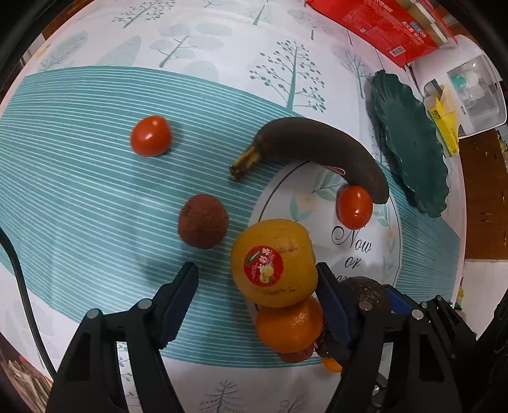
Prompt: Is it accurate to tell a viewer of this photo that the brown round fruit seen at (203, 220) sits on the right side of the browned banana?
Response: no

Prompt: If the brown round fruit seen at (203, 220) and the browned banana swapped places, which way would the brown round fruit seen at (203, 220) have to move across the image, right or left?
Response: right

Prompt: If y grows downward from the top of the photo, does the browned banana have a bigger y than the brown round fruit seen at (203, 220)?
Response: no

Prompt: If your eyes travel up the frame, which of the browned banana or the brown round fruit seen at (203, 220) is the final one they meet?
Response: the browned banana

